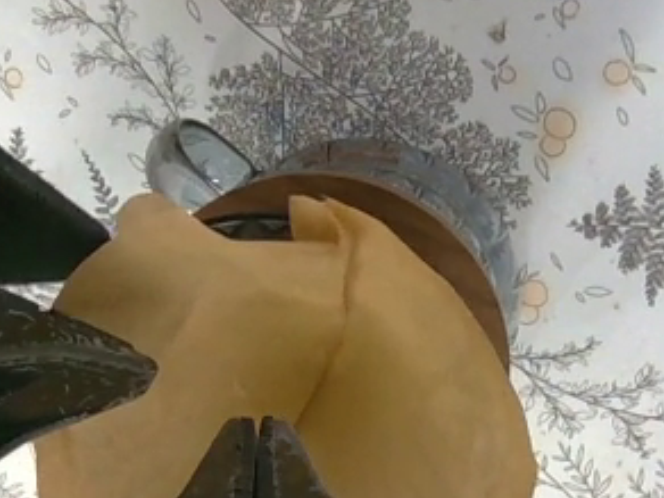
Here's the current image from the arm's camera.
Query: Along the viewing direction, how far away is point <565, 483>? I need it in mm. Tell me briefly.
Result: 337 mm, roughly.
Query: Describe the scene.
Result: A tan paper filter sits over a brown ring on clear glassware with a handle. Dark gripper parts reach in from the left and bottom edges. Everything rests on a pale surface printed with leaves, branches and small orange fruits.
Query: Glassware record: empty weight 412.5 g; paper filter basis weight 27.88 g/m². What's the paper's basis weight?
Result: 27.88 g/m²
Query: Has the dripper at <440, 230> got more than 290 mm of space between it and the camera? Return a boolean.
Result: false
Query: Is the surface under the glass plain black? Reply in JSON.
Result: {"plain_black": false, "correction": "It is white with a printed plant pattern"}
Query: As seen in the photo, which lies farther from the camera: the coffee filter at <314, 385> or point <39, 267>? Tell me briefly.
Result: Point <39, 267> is further.
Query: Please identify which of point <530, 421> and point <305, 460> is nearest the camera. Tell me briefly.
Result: Point <305, 460>, it seems.
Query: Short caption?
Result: Gripper over a paper filter and glassware
